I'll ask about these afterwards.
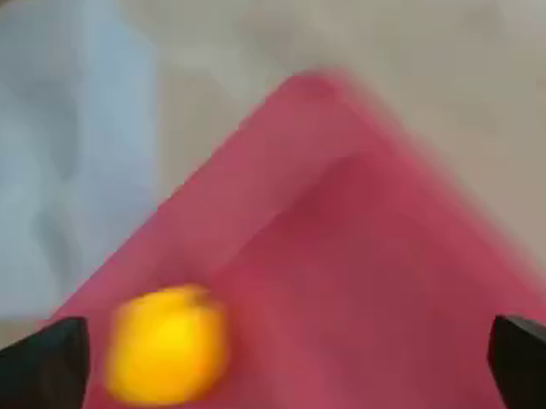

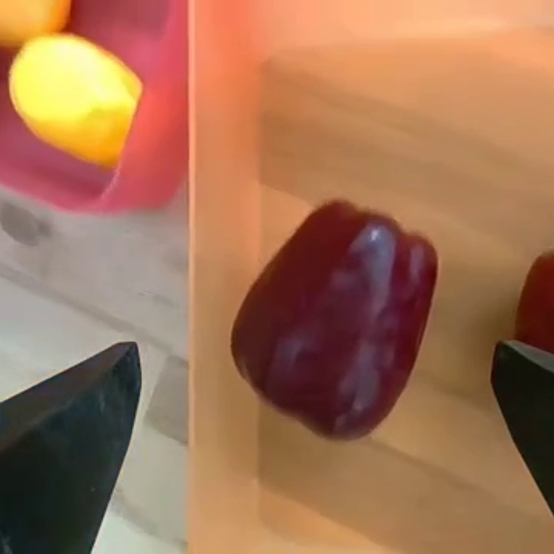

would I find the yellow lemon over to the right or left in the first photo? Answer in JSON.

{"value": "left"}

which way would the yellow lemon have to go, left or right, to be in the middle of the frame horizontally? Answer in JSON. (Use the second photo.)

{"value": "right"}

